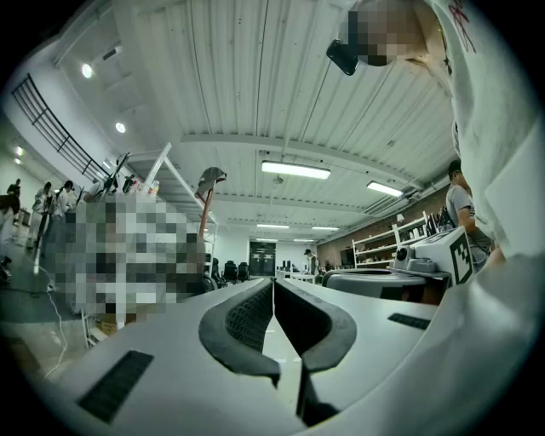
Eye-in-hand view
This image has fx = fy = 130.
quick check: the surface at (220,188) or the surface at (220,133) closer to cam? The surface at (220,133).
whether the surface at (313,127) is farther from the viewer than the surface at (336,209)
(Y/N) N.
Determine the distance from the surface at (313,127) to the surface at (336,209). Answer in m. 2.86 m.
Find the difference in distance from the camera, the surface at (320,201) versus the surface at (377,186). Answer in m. 1.48 m.
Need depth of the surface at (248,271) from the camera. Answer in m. 4.68 m.
